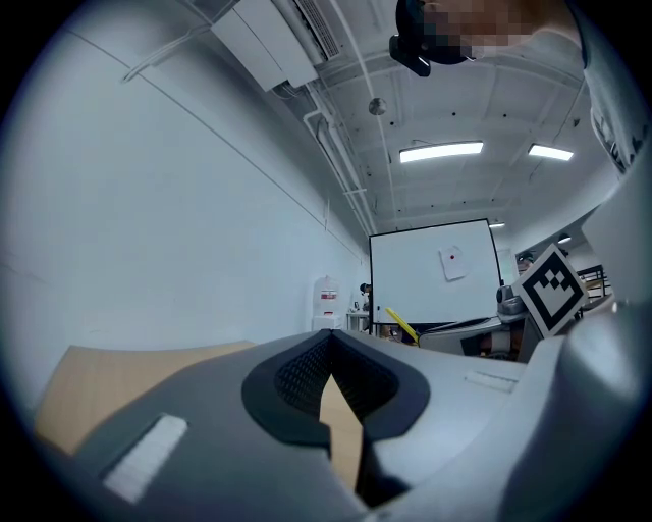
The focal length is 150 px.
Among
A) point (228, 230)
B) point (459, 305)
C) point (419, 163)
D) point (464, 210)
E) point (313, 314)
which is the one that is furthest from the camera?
point (464, 210)

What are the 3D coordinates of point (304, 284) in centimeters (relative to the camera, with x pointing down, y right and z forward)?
(27.1, -24.5, 159.1)

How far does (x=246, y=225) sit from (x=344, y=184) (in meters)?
1.53

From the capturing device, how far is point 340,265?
8.457 ft

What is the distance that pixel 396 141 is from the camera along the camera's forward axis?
1987mm

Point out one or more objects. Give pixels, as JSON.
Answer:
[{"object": "knife", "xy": [402, 325]}]

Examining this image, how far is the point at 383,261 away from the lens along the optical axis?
1.35 m

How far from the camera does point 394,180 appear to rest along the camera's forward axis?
116.47 inches

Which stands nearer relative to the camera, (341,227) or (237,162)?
(237,162)

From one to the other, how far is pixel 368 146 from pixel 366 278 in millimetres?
3176

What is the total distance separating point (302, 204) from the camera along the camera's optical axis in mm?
1656

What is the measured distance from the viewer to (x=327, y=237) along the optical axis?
7.231 ft

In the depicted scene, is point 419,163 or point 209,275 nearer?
point 209,275

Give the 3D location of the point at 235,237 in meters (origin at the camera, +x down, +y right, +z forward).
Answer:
(-0.145, -0.598, 0.914)

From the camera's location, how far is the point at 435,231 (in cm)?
115.1

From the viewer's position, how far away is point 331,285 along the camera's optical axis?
1.76 meters

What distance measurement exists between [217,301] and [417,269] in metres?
1.46

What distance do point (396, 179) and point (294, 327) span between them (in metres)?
3.36
